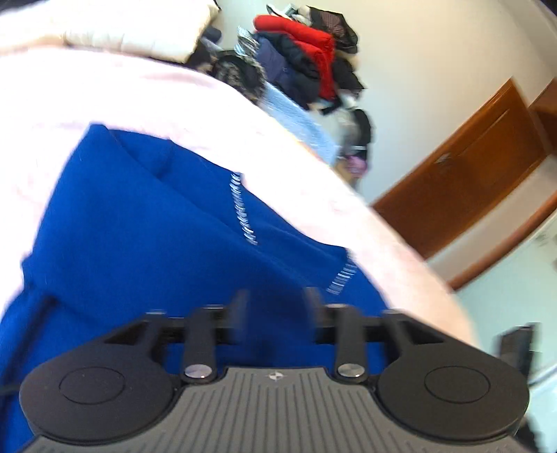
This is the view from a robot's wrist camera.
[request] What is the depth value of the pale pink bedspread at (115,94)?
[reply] 24.9 centimetres.
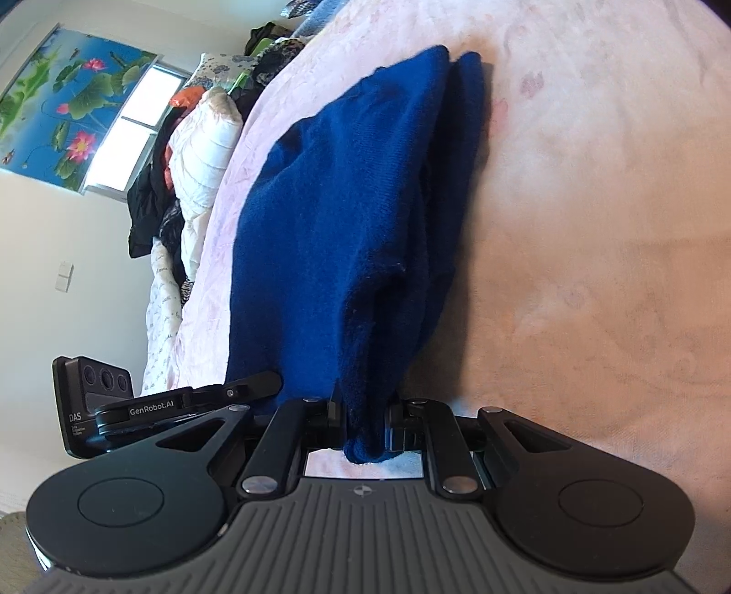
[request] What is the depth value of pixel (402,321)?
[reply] 13.0 centimetres.
